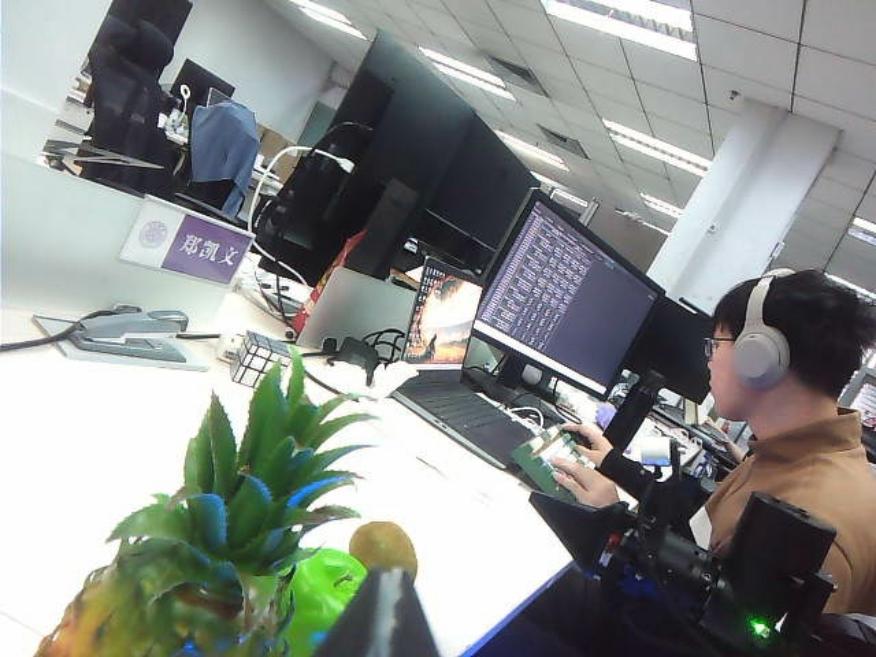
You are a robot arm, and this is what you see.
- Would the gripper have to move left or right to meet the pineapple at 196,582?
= left
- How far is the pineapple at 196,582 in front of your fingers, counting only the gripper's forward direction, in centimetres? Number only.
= 10.9
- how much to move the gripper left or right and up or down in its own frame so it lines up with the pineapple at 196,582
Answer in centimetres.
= left by 9.6; down by 13.6
